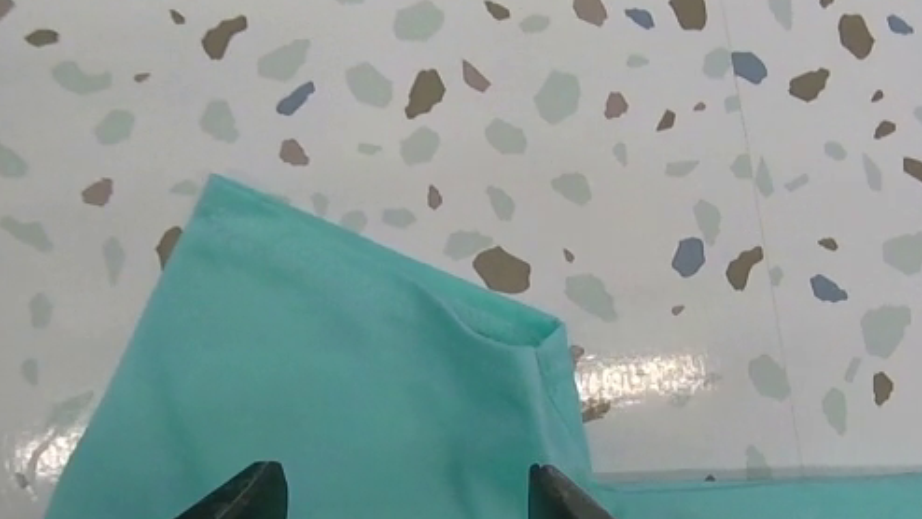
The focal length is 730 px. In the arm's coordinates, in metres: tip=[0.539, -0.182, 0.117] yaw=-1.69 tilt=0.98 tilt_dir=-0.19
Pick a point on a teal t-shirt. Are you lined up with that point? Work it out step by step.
Teal t-shirt: at (405, 391)
Going straight down, the gripper lands at: (385, 470)
Gap right in the picture ≈ 0.006 m
Gap up in the picture ≈ 0.027 m
Picture right, in the arm's axes = (cos(yaw), sin(yaw)) = (cos(-1.69), sin(-1.69)) = (-0.119, -0.993)
Picture up, in the arm's axes = (-sin(yaw), cos(yaw)) = (0.993, -0.119)
Move = gap right × picture right + gap up × picture up = 0.006 × (-0.119, -0.993) + 0.027 × (0.993, -0.119) = (0.026, -0.009) m
Goal = tip + move = (0.539, -0.182) + (0.026, -0.009) = (0.565, -0.191) m
Distance to move = √(0.026² + (-0.009)²) = 0.028 m
Lined up (within 0.02 m)? 0.028 ≥ 0.02, so no
